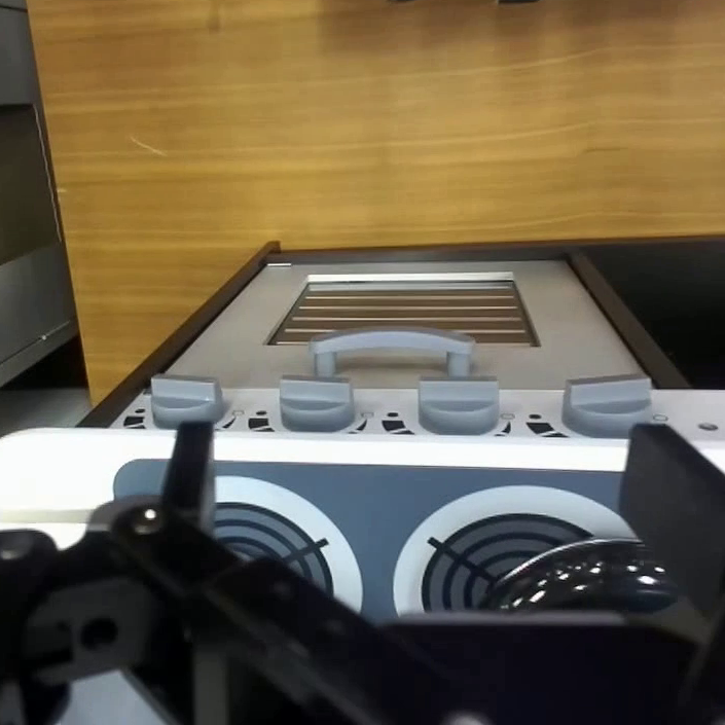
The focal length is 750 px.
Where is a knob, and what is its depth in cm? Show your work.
Position in the image: (605, 402)
Edges: (563, 406), (651, 406)
Span in pixels = 651 - 563 = 88 px
Real span ≈ 4.1 cm
Depth = focal length · real span / span in pixels = 750 · 4.1 / 88 = 34.9 cm
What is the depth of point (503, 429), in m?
0.35
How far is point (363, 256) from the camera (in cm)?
76.1
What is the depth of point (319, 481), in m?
0.34
